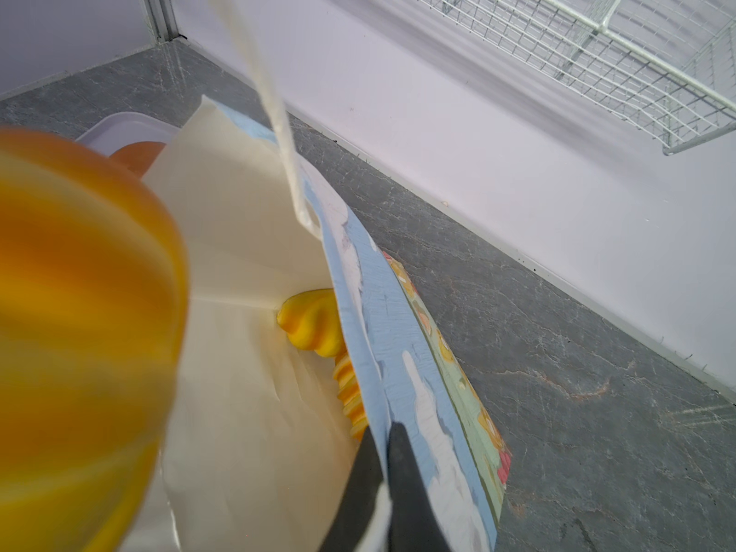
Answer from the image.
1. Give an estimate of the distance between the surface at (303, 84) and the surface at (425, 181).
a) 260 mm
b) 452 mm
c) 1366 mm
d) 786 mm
a
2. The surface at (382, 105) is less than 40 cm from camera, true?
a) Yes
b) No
b
